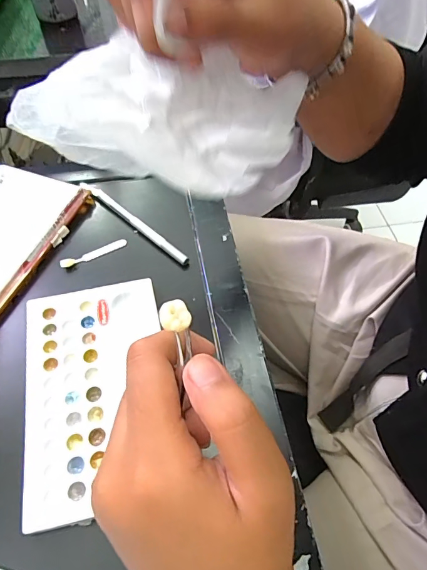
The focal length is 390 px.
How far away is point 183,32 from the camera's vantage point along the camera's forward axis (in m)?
0.16

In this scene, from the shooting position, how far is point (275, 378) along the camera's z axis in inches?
19.37

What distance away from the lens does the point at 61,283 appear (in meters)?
0.31

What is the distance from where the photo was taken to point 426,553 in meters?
0.30

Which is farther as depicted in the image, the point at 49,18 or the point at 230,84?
the point at 49,18

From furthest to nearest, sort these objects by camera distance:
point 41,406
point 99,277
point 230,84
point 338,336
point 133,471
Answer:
1. point 338,336
2. point 99,277
3. point 41,406
4. point 230,84
5. point 133,471

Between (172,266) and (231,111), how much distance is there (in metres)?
0.15

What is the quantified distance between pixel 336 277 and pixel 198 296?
0.17 m

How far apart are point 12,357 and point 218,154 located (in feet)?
0.66

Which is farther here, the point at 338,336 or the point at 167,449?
the point at 338,336

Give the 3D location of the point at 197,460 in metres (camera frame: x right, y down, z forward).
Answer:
(-0.005, 0.058, 0.129)

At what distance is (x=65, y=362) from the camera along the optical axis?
26.6cm

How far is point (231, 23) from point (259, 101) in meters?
0.07

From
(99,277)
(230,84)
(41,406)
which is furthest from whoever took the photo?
(99,277)

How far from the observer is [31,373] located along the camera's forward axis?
0.26 meters

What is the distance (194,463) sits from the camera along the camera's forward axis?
128mm

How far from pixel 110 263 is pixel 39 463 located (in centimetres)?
16.0

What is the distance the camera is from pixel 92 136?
239mm

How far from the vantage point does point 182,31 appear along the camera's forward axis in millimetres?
156

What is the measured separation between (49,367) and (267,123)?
21.1cm

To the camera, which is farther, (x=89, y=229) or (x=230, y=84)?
(x=89, y=229)

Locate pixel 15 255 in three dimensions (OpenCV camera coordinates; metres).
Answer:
(-0.159, -0.023, 0.312)

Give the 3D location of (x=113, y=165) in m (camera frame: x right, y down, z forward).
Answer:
(-0.063, -0.076, 0.248)
